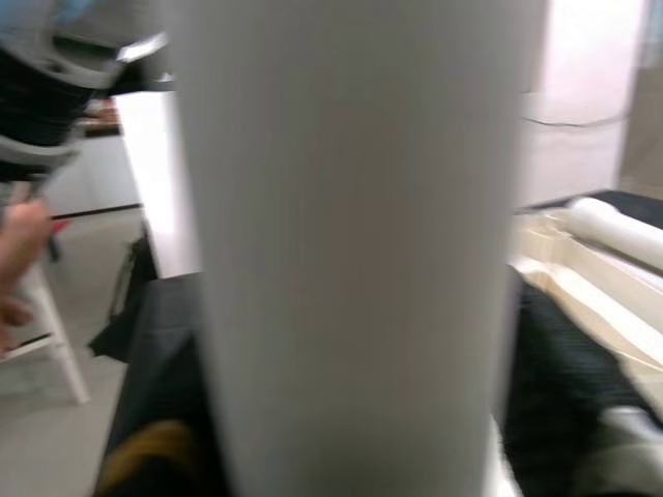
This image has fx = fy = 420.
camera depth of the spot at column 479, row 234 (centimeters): 5
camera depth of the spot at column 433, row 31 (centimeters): 4
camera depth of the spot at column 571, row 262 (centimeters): 47
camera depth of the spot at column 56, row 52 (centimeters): 18
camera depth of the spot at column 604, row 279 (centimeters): 42
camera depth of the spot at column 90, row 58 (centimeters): 19
